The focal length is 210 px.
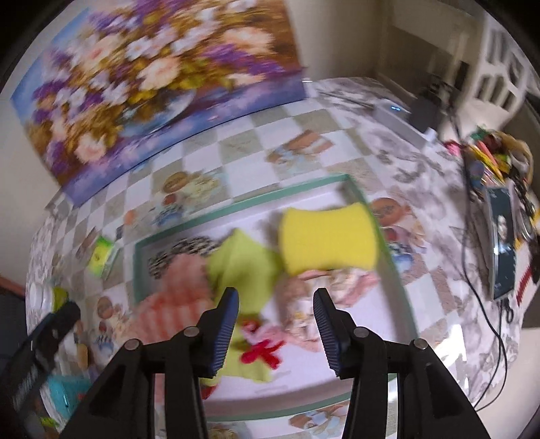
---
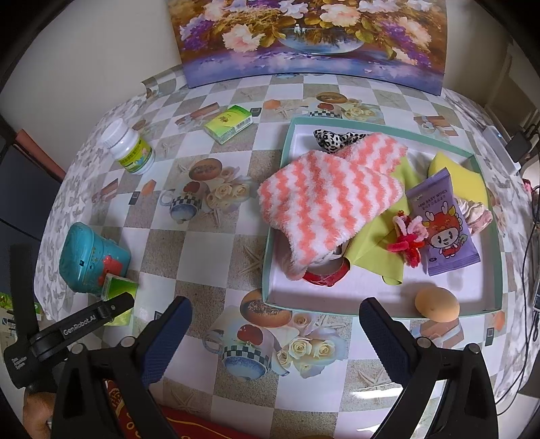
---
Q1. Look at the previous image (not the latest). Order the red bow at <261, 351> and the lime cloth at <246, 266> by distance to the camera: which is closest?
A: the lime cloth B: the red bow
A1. B

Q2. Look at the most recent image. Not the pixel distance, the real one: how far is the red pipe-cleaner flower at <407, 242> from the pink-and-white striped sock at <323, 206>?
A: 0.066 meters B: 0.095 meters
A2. B

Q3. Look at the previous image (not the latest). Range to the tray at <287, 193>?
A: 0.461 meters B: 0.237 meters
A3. B

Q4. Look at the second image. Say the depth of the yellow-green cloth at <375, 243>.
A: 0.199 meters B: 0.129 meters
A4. A

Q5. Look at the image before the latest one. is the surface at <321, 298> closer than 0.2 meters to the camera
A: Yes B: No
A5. A

